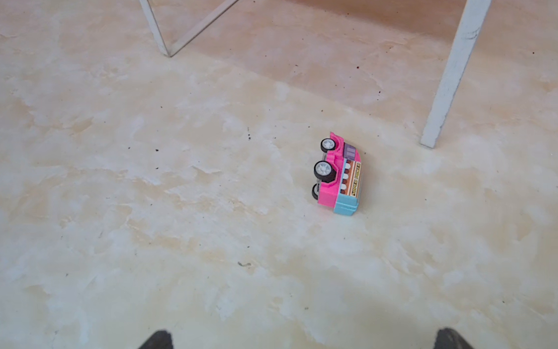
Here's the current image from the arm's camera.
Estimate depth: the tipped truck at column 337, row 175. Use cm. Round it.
23

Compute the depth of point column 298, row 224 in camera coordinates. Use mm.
242

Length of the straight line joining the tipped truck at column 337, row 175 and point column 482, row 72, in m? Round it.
0.20

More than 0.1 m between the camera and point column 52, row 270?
Yes.

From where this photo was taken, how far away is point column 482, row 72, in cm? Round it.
31

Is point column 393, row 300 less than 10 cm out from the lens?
No.

